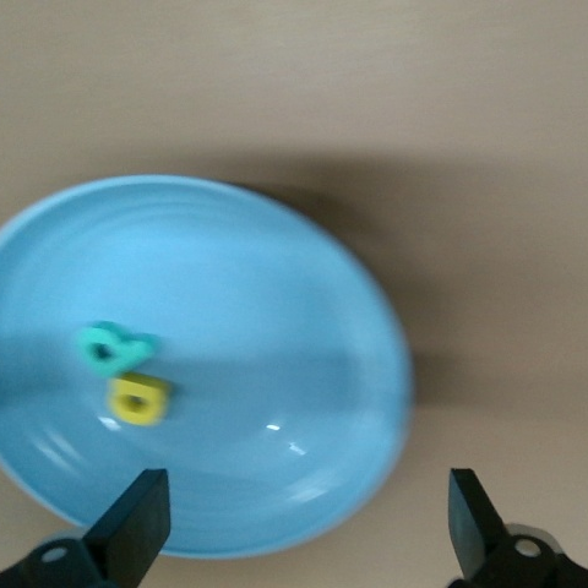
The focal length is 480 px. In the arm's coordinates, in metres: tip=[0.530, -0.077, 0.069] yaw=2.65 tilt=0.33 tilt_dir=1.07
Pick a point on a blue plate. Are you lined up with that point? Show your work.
Blue plate: pixel (263, 306)
Where the gripper would land: (318, 372)
Gap right in the image ~ -0.024 m
Gap up in the image ~ 0.034 m
Image right, in the arm's axes = (cos(yaw), sin(yaw)) = (cos(2.65), sin(2.65)) = (-0.882, 0.472)
Image up, in the arm's axes = (-sin(yaw), cos(yaw)) = (-0.472, -0.882)
Move = gap right * image right + gap up * image up = -0.024 * (-0.882, 0.472) + 0.034 * (-0.472, -0.882) = (0.005, -0.041) m
Goal = tip + move = (0.530, -0.077) + (0.005, -0.041) = (0.535, -0.118) m
Distance to move = sqrt(0.005**2 + (-0.041)**2) = 0.041 m
Lined up (within 0.02 m)? 0.041 >= 0.02, so no
